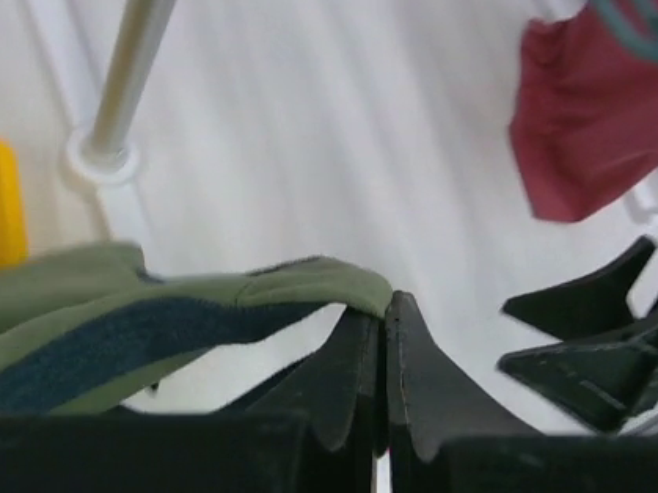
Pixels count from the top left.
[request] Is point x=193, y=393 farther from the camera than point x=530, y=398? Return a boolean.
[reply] False
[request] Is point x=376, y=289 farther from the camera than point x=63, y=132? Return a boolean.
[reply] False
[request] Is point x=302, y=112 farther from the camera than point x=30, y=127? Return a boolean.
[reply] True
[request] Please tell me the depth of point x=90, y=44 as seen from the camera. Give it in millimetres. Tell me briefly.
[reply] Approximately 548 mm.
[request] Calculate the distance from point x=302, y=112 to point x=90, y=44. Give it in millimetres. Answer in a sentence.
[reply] They're about 200 mm apart.
